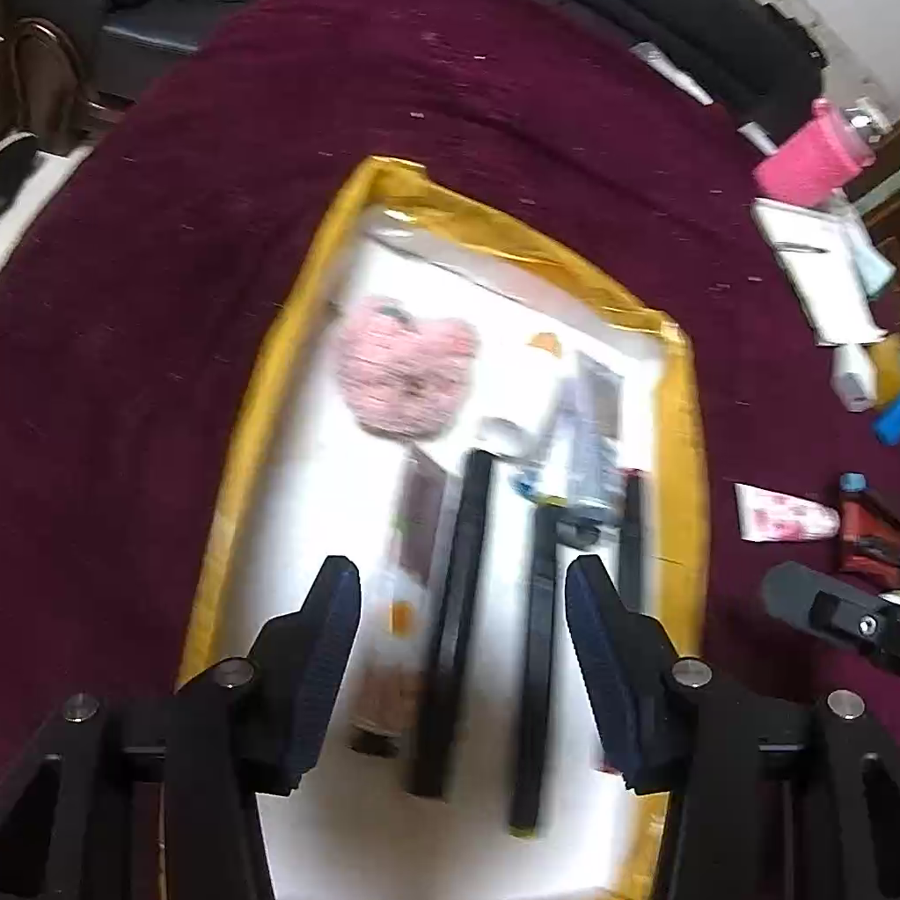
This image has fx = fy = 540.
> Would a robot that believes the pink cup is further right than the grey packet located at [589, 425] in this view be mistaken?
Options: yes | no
no
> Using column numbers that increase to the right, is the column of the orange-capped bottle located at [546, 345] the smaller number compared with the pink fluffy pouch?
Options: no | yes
no
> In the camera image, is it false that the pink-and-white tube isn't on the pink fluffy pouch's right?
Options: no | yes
yes
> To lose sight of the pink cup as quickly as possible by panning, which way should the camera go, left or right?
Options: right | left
left
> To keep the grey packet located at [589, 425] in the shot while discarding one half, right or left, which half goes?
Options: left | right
left
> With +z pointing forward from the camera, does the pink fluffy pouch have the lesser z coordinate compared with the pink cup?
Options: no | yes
yes
